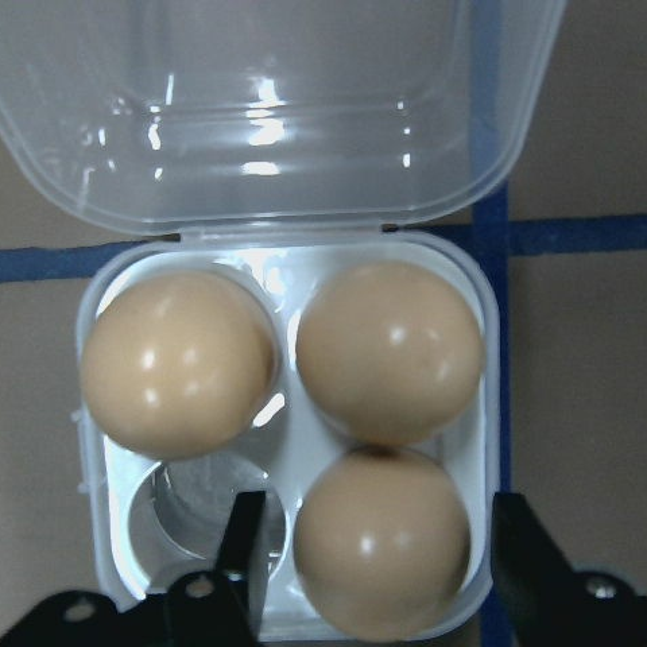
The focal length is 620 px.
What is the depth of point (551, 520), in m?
0.187
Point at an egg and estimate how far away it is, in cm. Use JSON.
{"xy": [382, 545], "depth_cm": 13.2}
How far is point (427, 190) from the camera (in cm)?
17.5
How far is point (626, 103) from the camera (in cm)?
17.3
